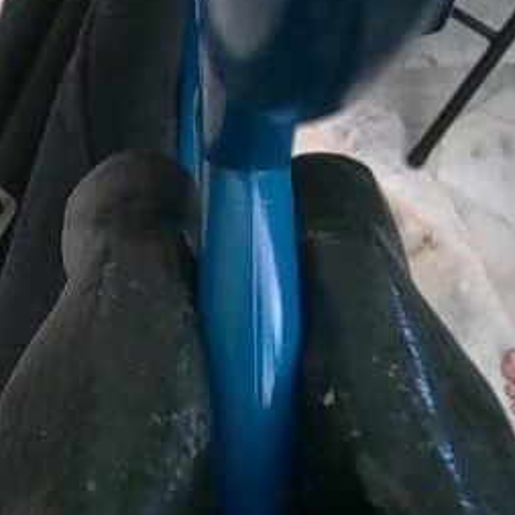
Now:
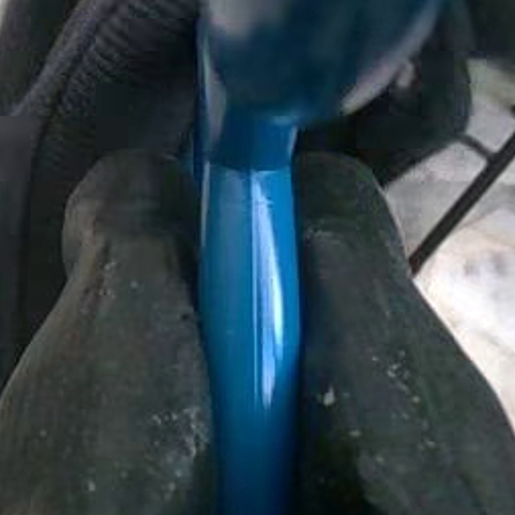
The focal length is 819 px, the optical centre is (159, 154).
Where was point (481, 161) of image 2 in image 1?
[483, 43]
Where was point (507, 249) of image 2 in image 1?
out of view
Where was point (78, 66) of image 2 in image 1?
moved
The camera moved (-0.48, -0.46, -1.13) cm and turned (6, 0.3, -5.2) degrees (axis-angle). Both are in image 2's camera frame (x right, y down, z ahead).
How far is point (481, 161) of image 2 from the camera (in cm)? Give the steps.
Match in image 1: (483, 43)
Lens distortion: small
With the camera's turn undone = (483, 43) rotated by (-6, -0.3, 5.2) degrees = (481, 159)
Parallax in y = 159 - 161 = -2 px, too small to triangulate
Depth by eye ≈ 118.3 cm
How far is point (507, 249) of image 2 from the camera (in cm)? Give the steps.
Match in image 1: out of view, so can't triangulate
Depth by eye ≈ 111.2 cm
